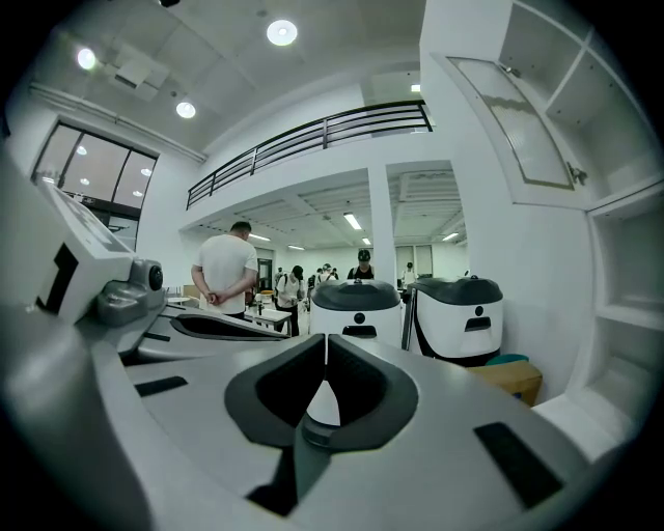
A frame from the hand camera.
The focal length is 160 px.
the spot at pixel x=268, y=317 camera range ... 2.2 m.
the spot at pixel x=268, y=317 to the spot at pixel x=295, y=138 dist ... 3.1 m.
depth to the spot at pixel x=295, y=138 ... 2.4 m.
